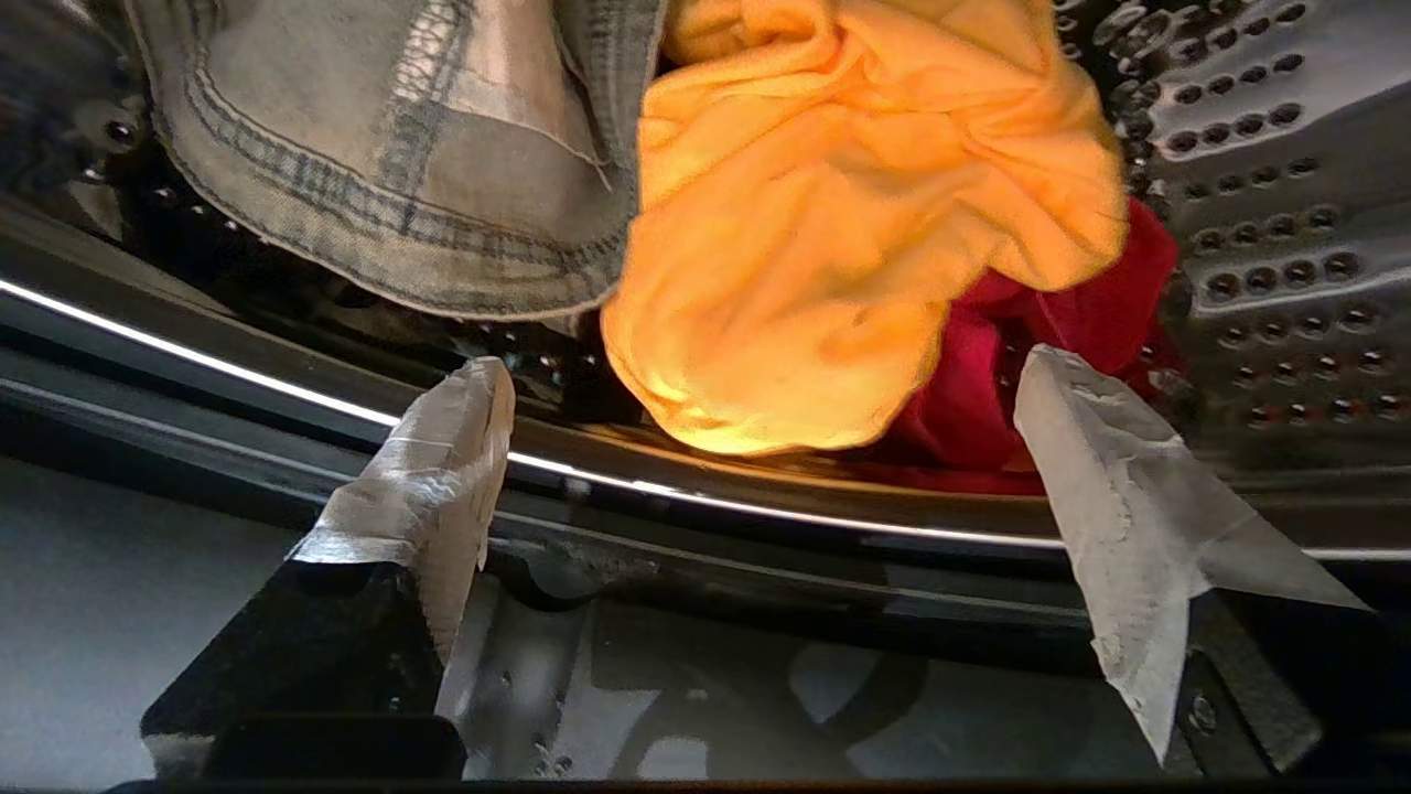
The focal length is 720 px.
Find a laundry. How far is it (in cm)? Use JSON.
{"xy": [839, 222], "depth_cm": 17.6}
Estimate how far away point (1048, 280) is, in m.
0.186
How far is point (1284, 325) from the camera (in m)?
0.255
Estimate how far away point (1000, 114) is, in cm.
17.8
